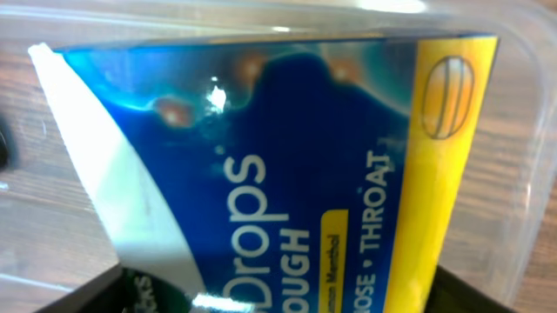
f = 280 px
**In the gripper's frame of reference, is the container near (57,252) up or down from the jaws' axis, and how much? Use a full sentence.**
The up/down offset of the container near (57,252) from the tool axis, in the gripper's own frame, is 0.090 meters down.

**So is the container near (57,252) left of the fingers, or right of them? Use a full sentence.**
To center on the container, the arm must translate left.

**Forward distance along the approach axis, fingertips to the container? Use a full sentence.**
The forward distance from the fingertips along the approach axis to the container is 0.096 meters.

